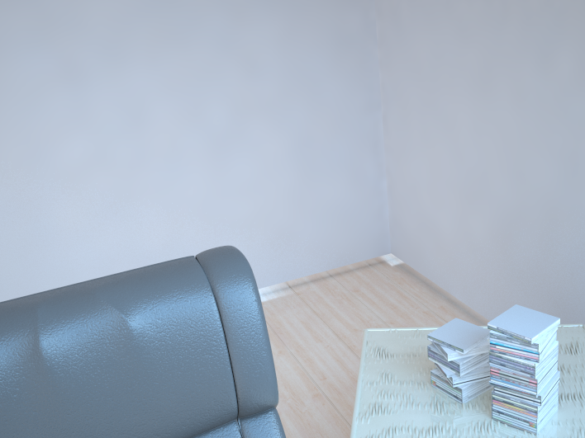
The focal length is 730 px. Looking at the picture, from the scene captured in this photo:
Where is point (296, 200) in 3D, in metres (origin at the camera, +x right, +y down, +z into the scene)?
(0.02, -0.10, 3.91)

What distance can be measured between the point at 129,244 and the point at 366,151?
4.43 feet

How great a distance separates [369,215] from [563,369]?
6.73 feet

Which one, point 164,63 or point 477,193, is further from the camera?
point 164,63

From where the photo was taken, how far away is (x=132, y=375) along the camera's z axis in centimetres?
121

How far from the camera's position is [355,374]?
10.3 ft

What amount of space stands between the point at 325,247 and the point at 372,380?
74.2 inches

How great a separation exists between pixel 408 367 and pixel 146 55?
1.97m

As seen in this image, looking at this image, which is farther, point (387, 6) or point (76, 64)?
point (387, 6)

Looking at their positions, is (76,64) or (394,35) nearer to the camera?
(76,64)

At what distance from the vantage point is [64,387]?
1.18m

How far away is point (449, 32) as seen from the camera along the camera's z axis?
10.4 ft

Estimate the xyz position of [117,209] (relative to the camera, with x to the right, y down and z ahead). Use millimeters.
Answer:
(-850, -47, 3574)

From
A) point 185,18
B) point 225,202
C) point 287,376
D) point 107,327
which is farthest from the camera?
point 225,202

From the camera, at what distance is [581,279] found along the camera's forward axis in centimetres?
271

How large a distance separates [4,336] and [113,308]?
174 mm

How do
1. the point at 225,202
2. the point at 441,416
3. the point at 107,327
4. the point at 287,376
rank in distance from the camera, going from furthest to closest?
1. the point at 225,202
2. the point at 287,376
3. the point at 441,416
4. the point at 107,327

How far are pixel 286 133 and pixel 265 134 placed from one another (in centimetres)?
11

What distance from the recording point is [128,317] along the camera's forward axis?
1207mm

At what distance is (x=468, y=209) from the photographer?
3.34 meters

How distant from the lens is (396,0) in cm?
354

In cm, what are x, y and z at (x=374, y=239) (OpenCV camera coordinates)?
(47, 12, 416)

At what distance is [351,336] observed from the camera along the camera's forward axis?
346cm
